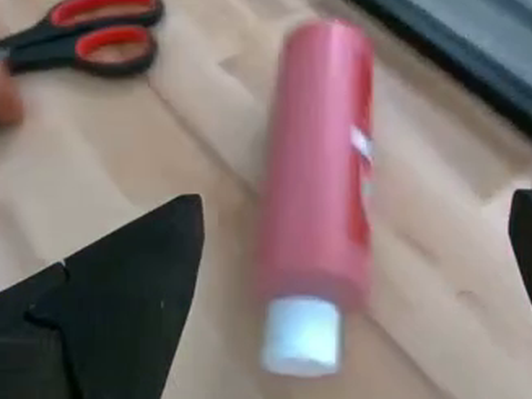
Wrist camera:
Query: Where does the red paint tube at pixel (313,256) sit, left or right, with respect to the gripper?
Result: Left.
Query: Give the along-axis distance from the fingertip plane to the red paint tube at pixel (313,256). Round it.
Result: ~7 cm.
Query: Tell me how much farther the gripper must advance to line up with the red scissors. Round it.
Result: ~23 cm.
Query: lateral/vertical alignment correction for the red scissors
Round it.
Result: 15 cm to the left, then 1 cm up.
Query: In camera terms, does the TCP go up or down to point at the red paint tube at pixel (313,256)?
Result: Down.
